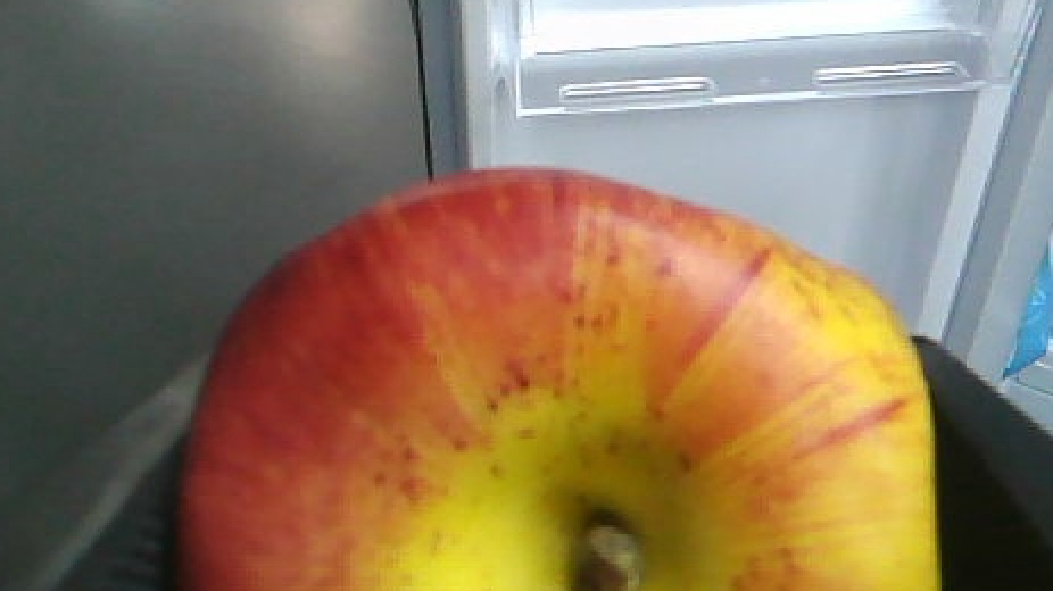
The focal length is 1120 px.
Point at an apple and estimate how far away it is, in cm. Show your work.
Location: (553, 442)
Edge pixels: (189, 440), (931, 440)
Span in the image = 931 - 189 = 742 px
True span ≈ 6.0 cm
Distance from the camera = focal length · true span / span in the image = 1120 · 6.0 / 742 = 9.1 cm
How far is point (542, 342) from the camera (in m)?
0.089
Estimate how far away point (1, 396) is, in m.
1.814
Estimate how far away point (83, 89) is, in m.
2.525
